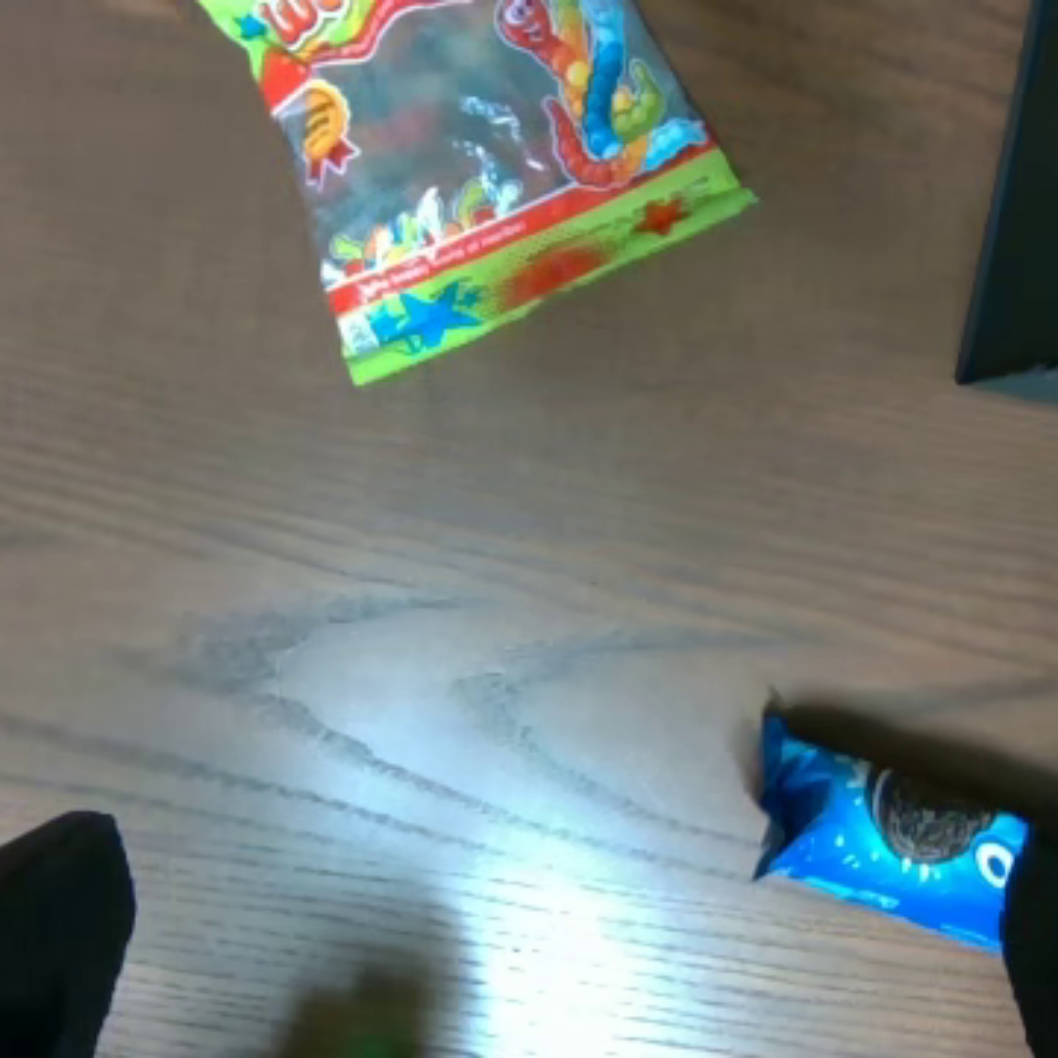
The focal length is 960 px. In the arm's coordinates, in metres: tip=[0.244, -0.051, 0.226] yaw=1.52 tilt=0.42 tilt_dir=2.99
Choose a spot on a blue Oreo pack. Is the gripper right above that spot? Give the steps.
Blue Oreo pack: at (877, 836)
Spot straight below the gripper: (524, 601)
Gap right in the image ≈ 0.111 m
Gap up in the image ≈ -0.068 m
Image right, in the arm's axes = (cos(yaw), sin(yaw)) = (cos(1.52), sin(1.52)) = (0.051, 0.999)
Image up, in the arm's axes = (-sin(yaw), cos(yaw)) = (-0.999, 0.051)
Move = gap right × image right + gap up × image up = 0.111 × (0.051, 0.999) + (-0.068) × (-0.999, 0.051) = (0.074, 0.107) m
Goal = tip + move = (0.244, -0.051) + (0.074, 0.107) = (0.318, 0.056) m
Distance to move = √(0.074² + 0.107²) = 0.130 m
Lined up (within 0.02 m)? 0.130 ≥ 0.02, so no
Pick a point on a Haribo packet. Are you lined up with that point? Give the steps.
Haribo packet: at (504, 148)
Spot straight below the gripper: (524, 601)
Gap right in the image ≈ -0.008 m
Gap up in the image ≈ 0.143 m
Image right, in the arm's axes = (cos(yaw), sin(yaw)) = (cos(1.52), sin(1.52)) = (0.051, 0.999)
Image up, in the arm's axes = (-sin(yaw), cos(yaw)) = (-0.999, 0.051)
Move = gap right × image right + gap up × image up = -0.008 × (0.051, 0.999) + 0.143 × (-0.999, 0.051) = (-0.143, -0.001) m
Goal = tip + move = (0.244, -0.051) + (-0.143, -0.001) = (0.101, -0.052) m
Distance to move = √((-0.143)² + (-0.001)²) = 0.143 m
Lined up (within 0.02 m)? 0.143 ≥ 0.02, so no
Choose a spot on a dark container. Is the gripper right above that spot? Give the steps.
Dark container: at (1053, 351)
Spot straight below the gripper: (524, 601)
Gap right in the image ≈ 0.147 m
Gap up in the image ≈ 0.080 m
Image right, in the arm's axes = (cos(yaw), sin(yaw)) = (cos(1.52), sin(1.52)) = (0.051, 0.999)
Image up, in the arm's axes = (-sin(yaw), cos(yaw)) = (-0.999, 0.051)
Move = gap right × image right + gap up × image up = 0.147 × (0.051, 0.999) + 0.080 × (-0.999, 0.051) = (-0.072, 0.151) m
Goal = tip + move = (0.244, -0.051) + (-0.072, 0.151) = (0.172, 0.100) m
Distance to move = √((-0.072)² + 0.151²) = 0.167 m
Lined up (within 0.02 m)? 0.167 ≥ 0.02, so no
